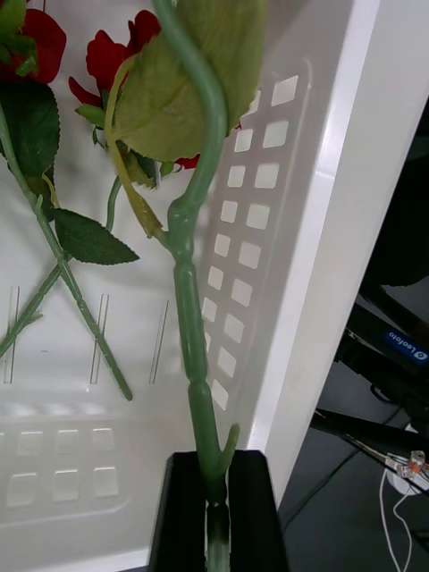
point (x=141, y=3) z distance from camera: 22 centimeters
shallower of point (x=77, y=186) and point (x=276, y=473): Point (x=77, y=186)
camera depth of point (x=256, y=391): 21 centimeters
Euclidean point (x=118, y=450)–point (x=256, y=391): 13 centimeters
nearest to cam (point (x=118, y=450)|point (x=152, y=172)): Point (x=152, y=172)
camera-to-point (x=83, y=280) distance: 25 centimeters
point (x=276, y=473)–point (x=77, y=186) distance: 35 centimeters
